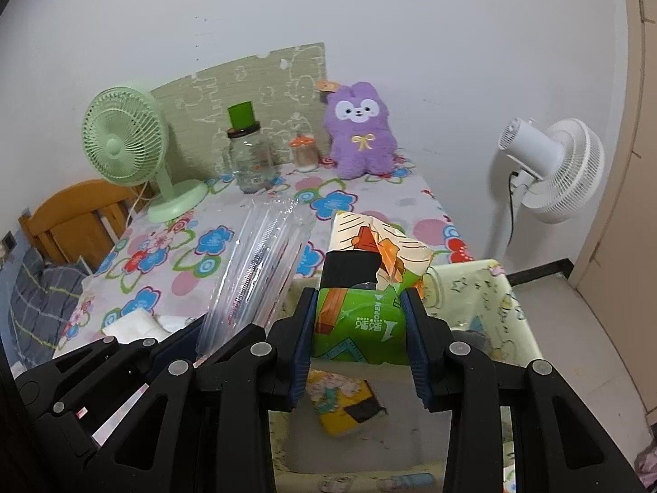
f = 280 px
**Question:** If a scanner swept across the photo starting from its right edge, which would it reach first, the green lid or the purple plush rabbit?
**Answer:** the purple plush rabbit

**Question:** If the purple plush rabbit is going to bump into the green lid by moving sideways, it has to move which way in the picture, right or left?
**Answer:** left

